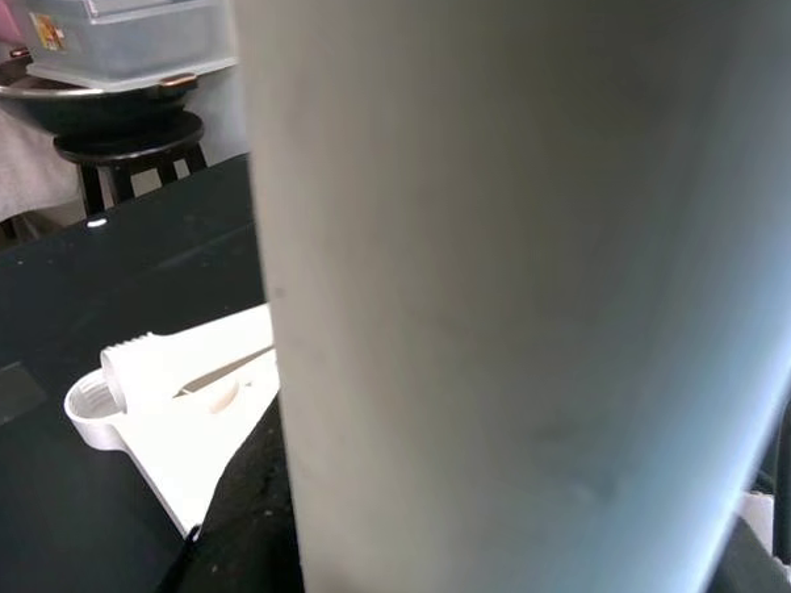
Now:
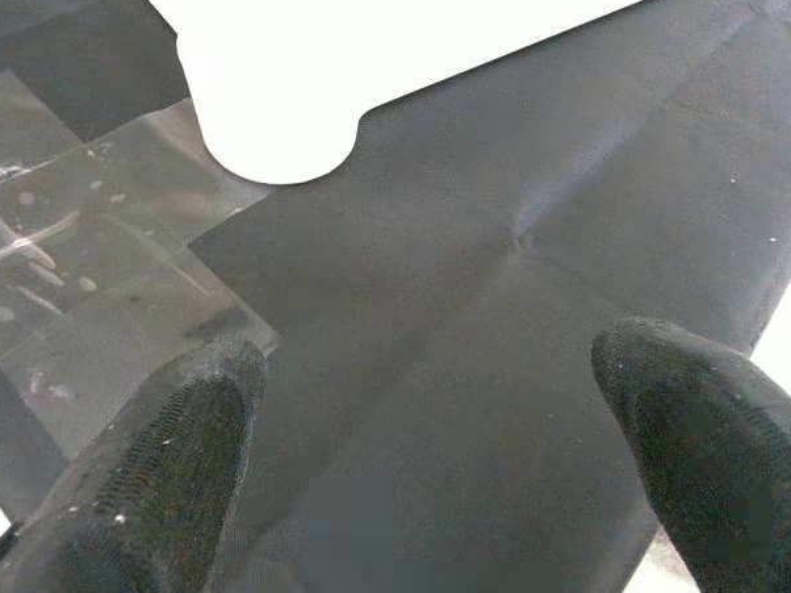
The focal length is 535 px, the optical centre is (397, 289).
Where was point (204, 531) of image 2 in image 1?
on the gripper
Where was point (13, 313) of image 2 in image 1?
out of view
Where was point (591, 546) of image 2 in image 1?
out of view
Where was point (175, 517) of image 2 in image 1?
on the gripper
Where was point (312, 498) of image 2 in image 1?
out of view
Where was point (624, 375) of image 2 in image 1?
on the gripper
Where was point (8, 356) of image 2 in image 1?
out of view
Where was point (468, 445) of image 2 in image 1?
out of view
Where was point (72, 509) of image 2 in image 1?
on the gripper
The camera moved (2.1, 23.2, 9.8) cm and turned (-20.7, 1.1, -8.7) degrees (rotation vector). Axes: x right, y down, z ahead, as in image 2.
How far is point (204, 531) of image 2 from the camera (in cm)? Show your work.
In image 1: it moves with the camera, so can't triangulate
Estimated depth ≈ 7.0 cm
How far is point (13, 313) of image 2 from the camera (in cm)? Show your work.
In image 1: out of view, so can't triangulate
Estimated depth ≈ 16.9 cm
